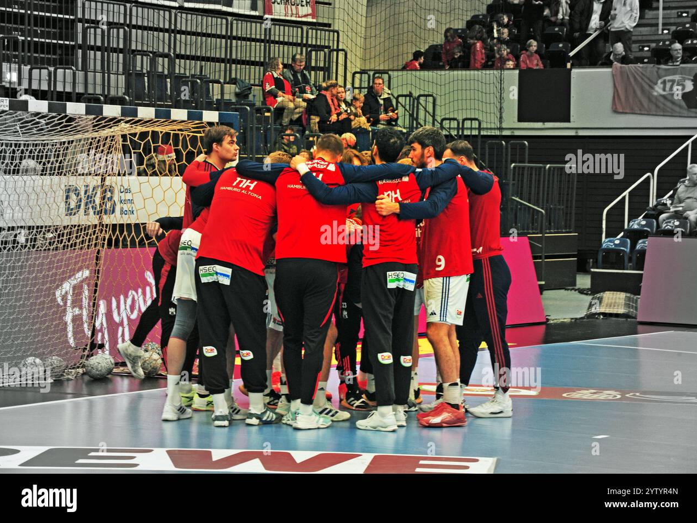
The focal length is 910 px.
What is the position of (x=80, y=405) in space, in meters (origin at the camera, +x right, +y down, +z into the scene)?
(-2.34, 1.26, 7.96)

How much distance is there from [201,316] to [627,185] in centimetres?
1784

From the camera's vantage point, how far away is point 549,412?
7919 millimetres

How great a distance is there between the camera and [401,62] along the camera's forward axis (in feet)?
79.2

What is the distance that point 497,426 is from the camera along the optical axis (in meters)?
7.36

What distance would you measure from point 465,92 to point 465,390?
14689 millimetres

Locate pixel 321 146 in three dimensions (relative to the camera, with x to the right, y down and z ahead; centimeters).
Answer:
(-22, -91, 718)

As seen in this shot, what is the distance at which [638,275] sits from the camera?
51.5 feet

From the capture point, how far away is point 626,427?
734 centimetres

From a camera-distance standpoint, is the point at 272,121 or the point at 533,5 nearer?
the point at 272,121

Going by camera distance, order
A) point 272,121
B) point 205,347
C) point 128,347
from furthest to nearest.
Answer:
point 272,121 > point 128,347 > point 205,347

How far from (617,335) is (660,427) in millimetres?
5760

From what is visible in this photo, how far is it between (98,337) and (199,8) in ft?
40.9

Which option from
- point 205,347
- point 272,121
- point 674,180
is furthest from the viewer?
point 674,180

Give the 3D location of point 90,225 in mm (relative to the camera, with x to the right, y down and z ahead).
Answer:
(-2845, -399, 10059)

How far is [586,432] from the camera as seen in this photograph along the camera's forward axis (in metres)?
7.15

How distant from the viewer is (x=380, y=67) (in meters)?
23.9

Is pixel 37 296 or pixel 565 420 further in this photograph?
pixel 37 296

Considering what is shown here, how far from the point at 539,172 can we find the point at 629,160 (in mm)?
2356

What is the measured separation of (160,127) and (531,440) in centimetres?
574

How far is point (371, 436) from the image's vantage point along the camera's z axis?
6.86 m

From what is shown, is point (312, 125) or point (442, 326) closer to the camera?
point (442, 326)

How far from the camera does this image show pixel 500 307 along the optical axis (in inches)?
305
